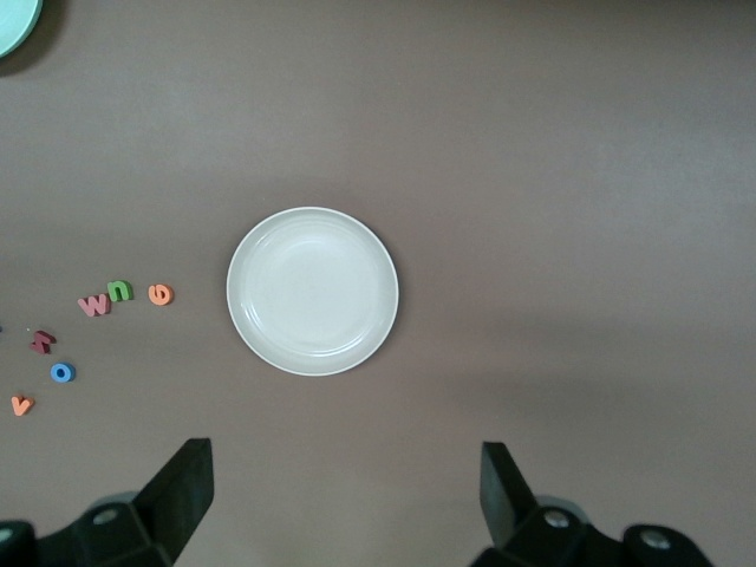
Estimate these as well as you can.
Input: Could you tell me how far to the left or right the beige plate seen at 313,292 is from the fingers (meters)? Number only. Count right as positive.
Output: -0.066
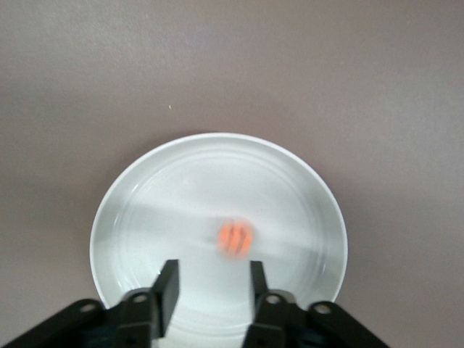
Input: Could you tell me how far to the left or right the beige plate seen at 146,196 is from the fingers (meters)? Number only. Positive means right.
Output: -0.058
